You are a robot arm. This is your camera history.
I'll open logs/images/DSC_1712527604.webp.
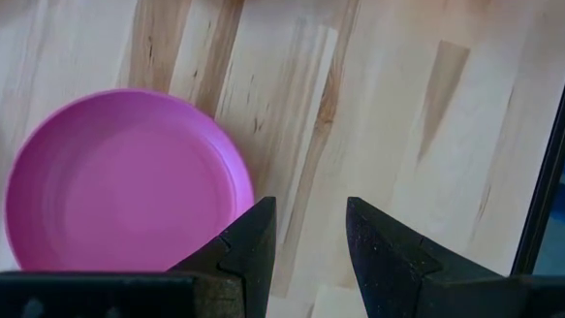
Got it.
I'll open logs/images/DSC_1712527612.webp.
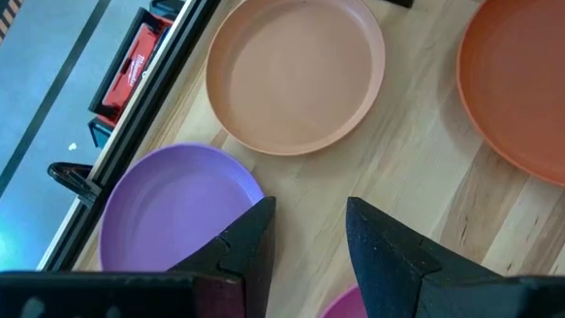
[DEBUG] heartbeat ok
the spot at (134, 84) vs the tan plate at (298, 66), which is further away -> The spot at (134, 84).
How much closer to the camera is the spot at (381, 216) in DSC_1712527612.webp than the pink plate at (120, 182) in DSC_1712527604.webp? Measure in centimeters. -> 18.6 cm.
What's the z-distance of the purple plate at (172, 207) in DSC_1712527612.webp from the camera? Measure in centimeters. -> About 34.5 cm.
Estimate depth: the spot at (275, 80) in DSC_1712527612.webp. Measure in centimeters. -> About 33.9 cm.
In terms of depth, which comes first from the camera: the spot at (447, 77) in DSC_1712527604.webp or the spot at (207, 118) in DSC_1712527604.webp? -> The spot at (207, 118) in DSC_1712527604.webp.
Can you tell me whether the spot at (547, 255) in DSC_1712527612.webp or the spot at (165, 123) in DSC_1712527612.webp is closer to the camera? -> The spot at (547, 255) in DSC_1712527612.webp.
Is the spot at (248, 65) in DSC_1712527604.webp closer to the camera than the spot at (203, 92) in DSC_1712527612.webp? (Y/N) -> Y.
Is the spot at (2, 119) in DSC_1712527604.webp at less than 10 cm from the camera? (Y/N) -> N.
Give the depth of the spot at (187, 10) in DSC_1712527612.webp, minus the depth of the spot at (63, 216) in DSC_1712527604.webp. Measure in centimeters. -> 9.5 cm.
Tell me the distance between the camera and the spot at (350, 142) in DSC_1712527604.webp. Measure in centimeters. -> About 29.1 cm.
